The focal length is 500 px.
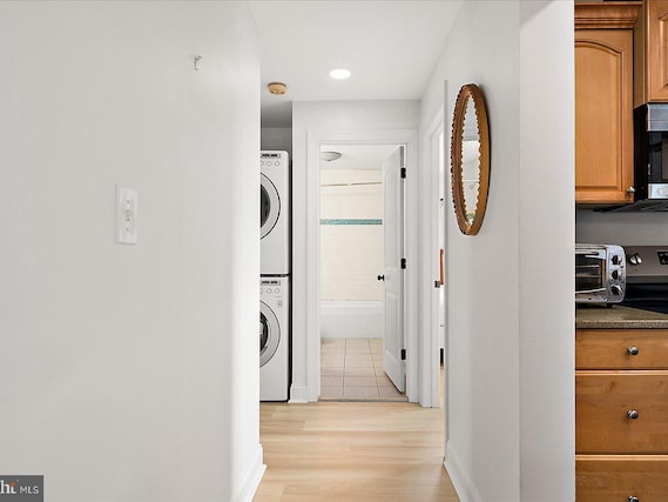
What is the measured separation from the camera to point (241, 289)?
2.22 metres

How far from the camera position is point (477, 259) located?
2161 mm

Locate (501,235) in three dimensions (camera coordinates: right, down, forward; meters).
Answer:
(0.61, -0.06, 1.79)

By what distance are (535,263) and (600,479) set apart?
0.91m

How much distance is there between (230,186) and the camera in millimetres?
2033

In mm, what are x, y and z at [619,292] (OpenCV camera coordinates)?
(1223, 176, 2117)

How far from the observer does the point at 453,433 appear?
266 centimetres

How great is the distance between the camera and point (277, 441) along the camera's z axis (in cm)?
312

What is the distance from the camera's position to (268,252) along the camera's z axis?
12.9ft

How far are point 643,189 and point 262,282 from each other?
2.66 meters

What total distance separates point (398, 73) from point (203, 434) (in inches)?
103

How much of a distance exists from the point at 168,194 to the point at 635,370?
1761mm

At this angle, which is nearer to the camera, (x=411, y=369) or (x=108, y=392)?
(x=108, y=392)

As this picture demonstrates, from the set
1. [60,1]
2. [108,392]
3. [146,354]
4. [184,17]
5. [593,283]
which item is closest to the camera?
[60,1]

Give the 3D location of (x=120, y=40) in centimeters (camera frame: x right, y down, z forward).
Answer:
(-46, -45, 107)

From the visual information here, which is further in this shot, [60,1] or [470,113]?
[470,113]

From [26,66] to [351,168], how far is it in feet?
21.1

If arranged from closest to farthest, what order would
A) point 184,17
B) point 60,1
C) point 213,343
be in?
point 60,1 < point 184,17 < point 213,343

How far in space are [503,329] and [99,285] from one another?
1347 millimetres

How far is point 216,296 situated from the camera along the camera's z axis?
5.99ft

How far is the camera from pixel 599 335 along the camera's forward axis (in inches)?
73.1

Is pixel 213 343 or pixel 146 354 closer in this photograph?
pixel 146 354

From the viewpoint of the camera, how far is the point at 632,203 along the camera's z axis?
2307 mm
